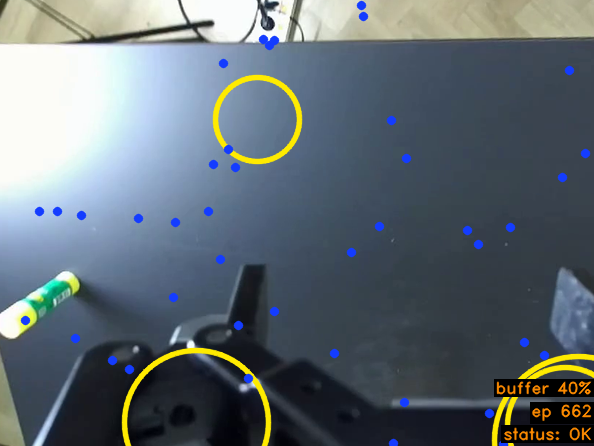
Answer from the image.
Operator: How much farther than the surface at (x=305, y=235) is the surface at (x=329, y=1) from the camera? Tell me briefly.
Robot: 61.1 centimetres, approximately.
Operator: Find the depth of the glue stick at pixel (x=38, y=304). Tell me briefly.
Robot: The glue stick at pixel (x=38, y=304) sits about 65.8 centimetres away.
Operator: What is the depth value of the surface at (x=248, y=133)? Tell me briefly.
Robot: 59.2 centimetres.
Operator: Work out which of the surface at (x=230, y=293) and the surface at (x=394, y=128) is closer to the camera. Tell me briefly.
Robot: It's the surface at (x=394, y=128).
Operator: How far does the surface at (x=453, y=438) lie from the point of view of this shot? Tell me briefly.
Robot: The camera is 8.7 centimetres from the surface at (x=453, y=438).
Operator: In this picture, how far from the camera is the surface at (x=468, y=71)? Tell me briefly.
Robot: Its depth is about 51.4 centimetres.
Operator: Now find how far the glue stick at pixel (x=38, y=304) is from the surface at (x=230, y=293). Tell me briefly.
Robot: That's roughly 23.0 centimetres.
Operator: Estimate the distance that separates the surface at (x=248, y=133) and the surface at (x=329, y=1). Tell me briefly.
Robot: Approximately 77.1 centimetres.
